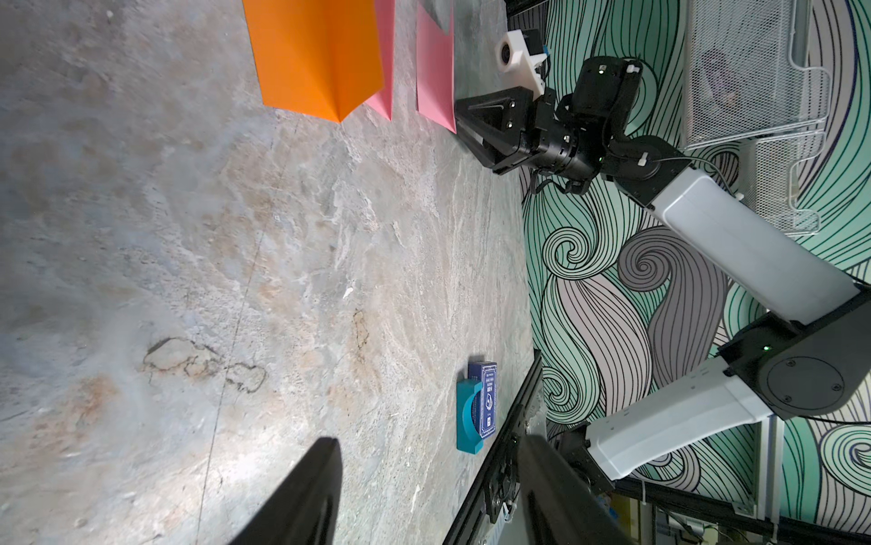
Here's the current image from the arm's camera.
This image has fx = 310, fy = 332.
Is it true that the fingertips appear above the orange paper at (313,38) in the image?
No.

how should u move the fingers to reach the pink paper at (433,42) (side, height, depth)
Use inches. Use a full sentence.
0.2 inches to the right, 6.2 inches up and 14.5 inches forward to get there.

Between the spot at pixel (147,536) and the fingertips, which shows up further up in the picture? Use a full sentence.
In the picture, the fingertips appear further up.

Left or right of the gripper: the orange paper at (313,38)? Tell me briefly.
Looks like left.

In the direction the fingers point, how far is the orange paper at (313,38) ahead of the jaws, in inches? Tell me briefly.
Roughly 7.6 inches ahead of the tips.

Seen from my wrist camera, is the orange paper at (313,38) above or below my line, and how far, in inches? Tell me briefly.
Moving 5.1 inches up aligns it.

